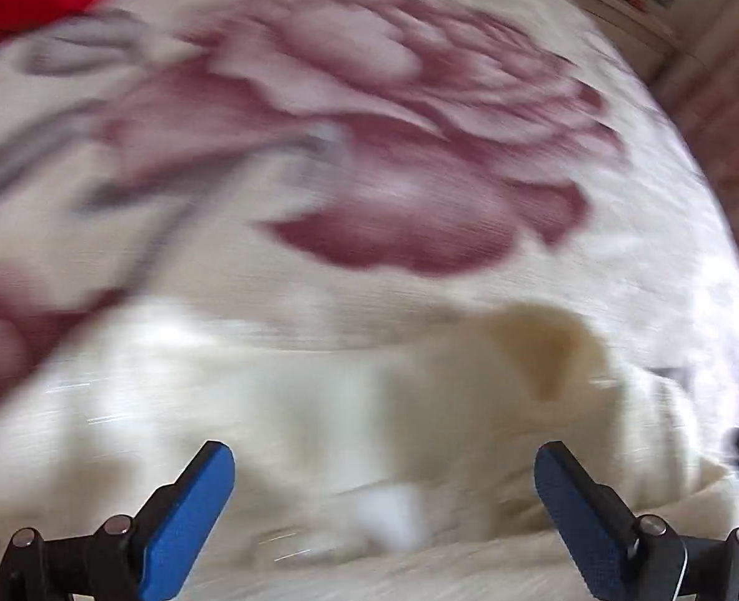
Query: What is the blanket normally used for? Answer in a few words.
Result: Keeping warm in bed
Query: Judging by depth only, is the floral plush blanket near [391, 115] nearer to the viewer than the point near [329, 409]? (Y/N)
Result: N
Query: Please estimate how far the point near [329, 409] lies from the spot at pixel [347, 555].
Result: 6.6 cm
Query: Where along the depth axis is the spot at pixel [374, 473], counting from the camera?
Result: 15.6 cm
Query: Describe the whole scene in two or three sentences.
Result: A pale blanket with a large dusky-pink flower on it is spread out, and a crumpled cream-coloured piece of fabric lies on top. Two gripper fingers with blue pads reach in from the bottom of the view. The picture is somewhat blurred, and a bit of red shows in the top left corner.
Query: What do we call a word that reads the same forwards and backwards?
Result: It is called a palindrome.
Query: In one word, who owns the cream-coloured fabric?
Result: Unknown; the photo can't tell me who owns it.
